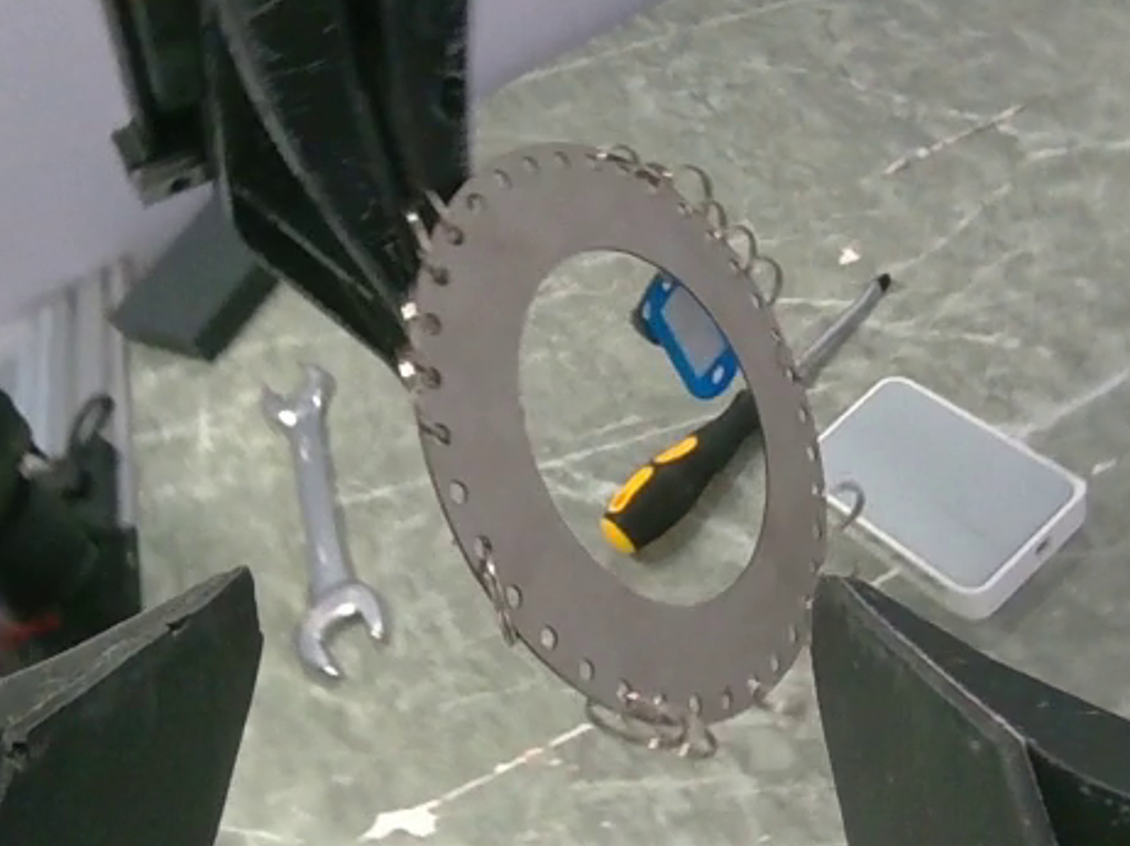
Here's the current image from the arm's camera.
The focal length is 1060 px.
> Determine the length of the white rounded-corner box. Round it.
11 centimeters.
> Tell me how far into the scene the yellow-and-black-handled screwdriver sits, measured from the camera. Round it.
48 centimeters.
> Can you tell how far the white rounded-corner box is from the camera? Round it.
43 centimeters.
